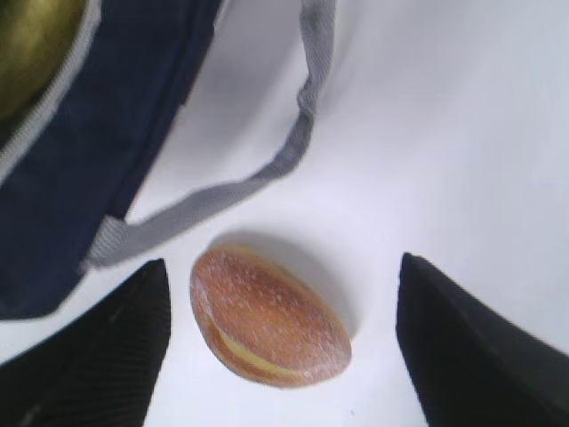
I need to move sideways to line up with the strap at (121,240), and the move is 0.050 m left.
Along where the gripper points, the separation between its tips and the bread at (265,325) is 0.097 m.
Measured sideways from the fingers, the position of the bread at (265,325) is 0.008 m left.
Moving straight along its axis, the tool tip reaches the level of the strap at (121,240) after 0.021 m.
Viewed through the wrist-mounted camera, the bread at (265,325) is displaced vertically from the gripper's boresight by 0.096 m down.
